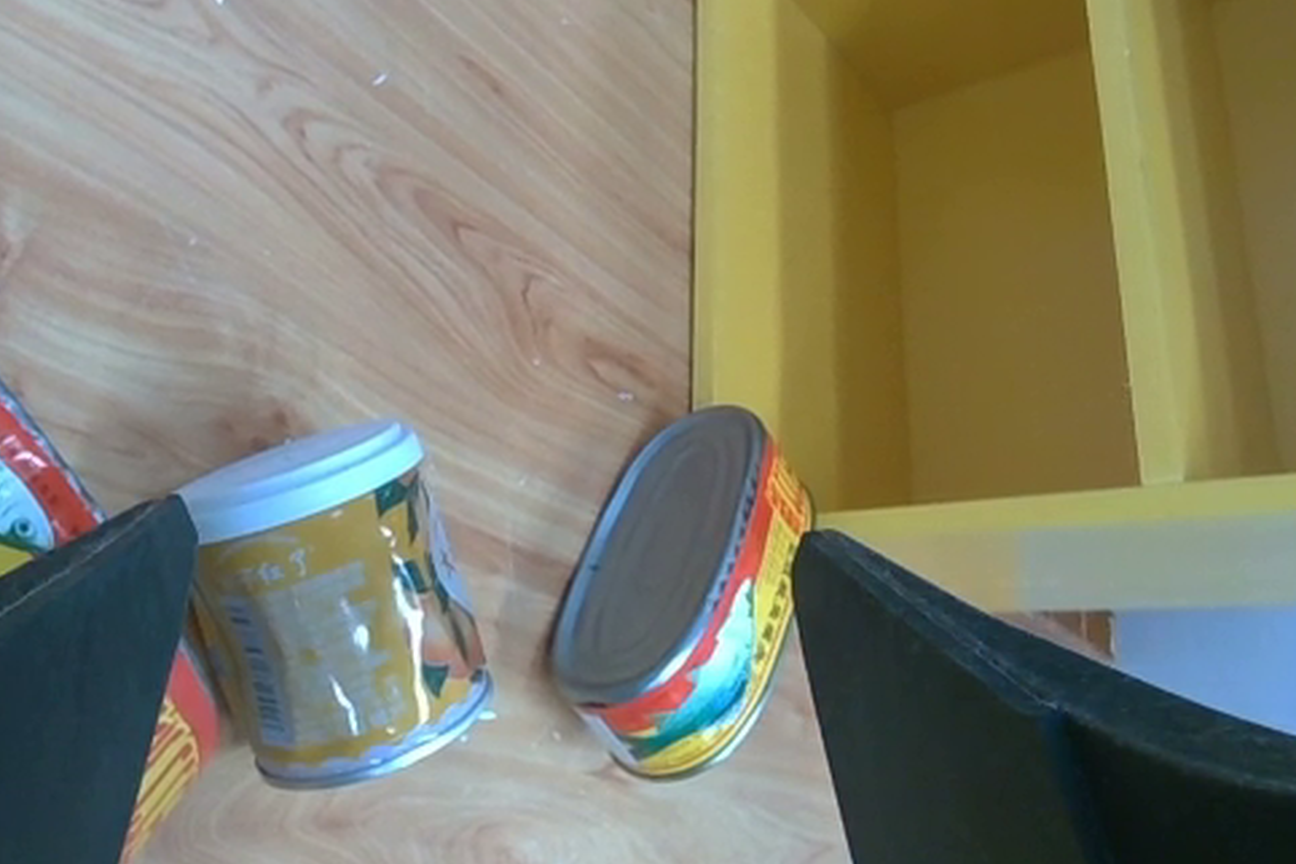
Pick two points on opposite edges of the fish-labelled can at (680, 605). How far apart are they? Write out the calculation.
True size ≈ 14.2 cm
Endpoints: (627, 765), (745, 411)
Apparent size = √((745 − 627)² + (765 − 411)²) = 373 px
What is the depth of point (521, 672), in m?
0.370
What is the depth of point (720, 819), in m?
0.450
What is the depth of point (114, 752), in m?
0.121
